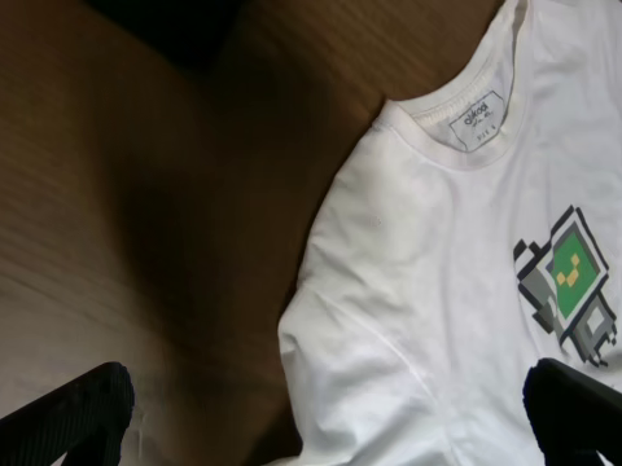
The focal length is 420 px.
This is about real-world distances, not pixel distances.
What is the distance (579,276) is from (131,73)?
0.382 meters

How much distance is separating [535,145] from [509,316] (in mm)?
148

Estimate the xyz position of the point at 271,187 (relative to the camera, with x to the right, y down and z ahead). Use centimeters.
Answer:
(-2.4, -2.8, 25.9)

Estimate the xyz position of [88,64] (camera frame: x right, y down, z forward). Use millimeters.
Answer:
(-117, -89, 226)

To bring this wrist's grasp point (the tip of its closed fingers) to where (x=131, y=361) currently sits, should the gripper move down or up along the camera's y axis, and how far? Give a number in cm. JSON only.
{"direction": "down", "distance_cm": 3.3}

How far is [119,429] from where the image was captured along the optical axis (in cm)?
9.4

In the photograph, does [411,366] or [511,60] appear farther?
[511,60]

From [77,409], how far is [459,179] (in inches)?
11.54

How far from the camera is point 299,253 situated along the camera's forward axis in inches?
10.37

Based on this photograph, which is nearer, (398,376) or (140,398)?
(140,398)

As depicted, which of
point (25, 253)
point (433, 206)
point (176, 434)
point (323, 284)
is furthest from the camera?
point (433, 206)

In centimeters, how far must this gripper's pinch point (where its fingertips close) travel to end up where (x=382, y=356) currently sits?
19.4

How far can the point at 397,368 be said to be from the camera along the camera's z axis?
0.281 meters

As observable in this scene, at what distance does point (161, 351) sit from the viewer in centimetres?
22.9

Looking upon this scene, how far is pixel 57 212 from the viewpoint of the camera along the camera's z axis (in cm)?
21.5

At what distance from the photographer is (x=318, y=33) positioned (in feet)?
0.916

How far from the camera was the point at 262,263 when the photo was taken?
0.832ft

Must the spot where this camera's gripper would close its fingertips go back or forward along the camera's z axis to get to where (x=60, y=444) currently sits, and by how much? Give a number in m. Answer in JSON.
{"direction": "back", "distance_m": 0.022}

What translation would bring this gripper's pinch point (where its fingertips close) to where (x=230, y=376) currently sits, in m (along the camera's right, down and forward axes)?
(-0.049, 0.048, 0.147)

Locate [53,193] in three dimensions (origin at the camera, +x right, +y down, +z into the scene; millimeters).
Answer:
(-128, -20, 215)

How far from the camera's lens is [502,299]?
322mm

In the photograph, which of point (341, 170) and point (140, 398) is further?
point (341, 170)

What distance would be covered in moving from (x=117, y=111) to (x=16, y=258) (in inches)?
3.49

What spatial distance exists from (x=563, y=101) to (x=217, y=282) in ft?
1.123

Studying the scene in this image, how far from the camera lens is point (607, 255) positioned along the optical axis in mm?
377

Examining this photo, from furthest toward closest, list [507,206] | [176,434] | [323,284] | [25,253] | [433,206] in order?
[507,206] → [433,206] → [323,284] → [176,434] → [25,253]

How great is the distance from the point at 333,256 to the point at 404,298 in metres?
0.061
